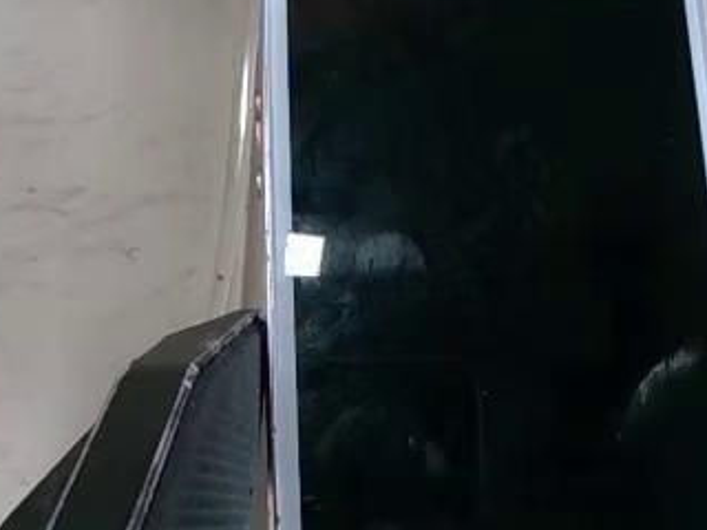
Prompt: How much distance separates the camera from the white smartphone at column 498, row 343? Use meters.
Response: It's about 0.098m away.

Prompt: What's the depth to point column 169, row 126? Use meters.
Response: Looks like 0.111m.

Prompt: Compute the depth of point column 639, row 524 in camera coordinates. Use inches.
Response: 3.7in or so.

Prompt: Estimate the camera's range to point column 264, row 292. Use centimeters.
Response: That's 10.5cm.

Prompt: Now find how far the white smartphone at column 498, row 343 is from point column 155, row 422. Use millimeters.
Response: It's about 42mm.

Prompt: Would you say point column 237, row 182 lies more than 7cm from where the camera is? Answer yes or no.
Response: yes

